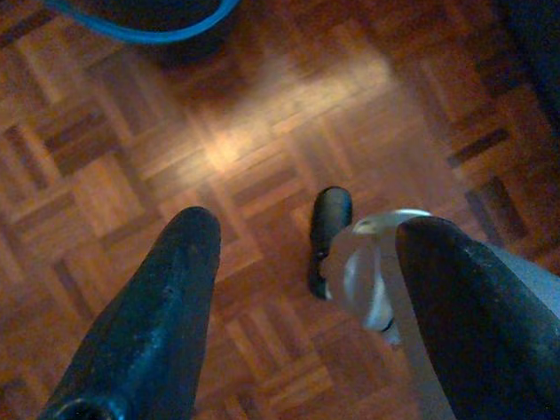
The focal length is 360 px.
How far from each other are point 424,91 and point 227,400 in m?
0.667

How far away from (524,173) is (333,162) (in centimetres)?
34.9

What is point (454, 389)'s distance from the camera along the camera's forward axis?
7.5 centimetres

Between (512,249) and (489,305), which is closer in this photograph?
(489,305)

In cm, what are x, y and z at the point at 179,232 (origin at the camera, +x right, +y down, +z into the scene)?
(-2.3, 0.5, 8.2)

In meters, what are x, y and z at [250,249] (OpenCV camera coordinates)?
(-0.053, 0.073, 0.652)

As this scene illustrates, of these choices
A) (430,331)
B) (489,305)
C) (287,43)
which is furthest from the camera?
(287,43)

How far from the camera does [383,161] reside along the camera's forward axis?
64.2cm

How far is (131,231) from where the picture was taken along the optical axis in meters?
0.652

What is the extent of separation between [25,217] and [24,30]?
0.330 m

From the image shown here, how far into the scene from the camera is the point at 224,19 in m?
0.475

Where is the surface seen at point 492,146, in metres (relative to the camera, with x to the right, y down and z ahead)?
(0.384, -0.115, 0.641)

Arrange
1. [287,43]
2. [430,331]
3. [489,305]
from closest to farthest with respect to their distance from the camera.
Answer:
[489,305], [430,331], [287,43]

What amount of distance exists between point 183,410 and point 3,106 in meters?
0.783

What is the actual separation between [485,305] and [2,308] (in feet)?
2.696

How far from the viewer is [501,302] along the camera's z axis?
0.206ft

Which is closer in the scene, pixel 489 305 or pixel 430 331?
pixel 489 305

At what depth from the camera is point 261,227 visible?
0.650 meters

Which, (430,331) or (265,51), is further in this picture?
(265,51)

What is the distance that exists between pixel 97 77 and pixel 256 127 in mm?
298

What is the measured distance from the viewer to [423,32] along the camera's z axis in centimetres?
63.1

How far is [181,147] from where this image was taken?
64.4 centimetres

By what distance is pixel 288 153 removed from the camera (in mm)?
643
